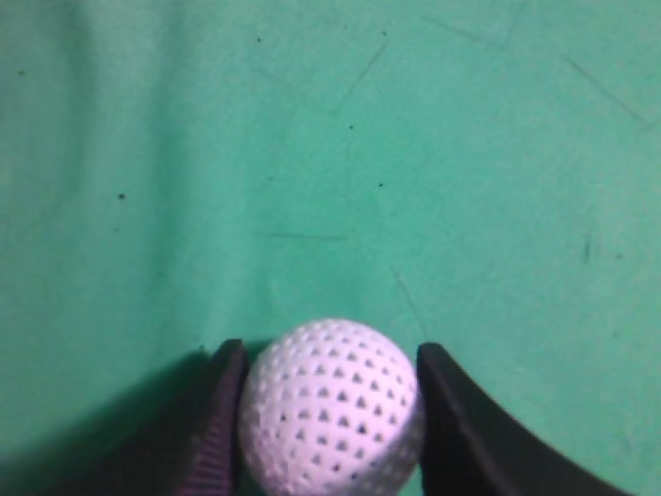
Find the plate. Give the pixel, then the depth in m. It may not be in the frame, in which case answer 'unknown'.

unknown

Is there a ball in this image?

yes

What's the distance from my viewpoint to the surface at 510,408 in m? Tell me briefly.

Estimated at 0.139 meters.

